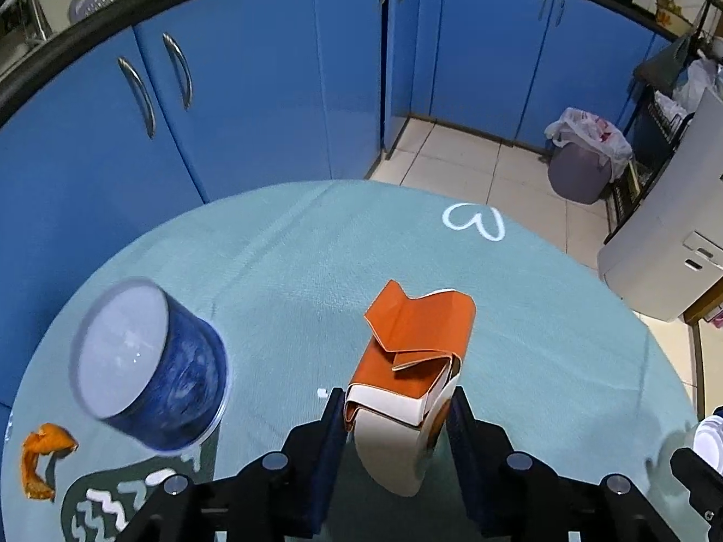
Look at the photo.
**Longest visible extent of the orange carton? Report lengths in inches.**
Around 2.7 in

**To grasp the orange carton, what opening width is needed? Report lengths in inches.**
Around 1.3 in

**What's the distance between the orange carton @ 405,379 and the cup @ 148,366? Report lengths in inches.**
Around 4.0 in

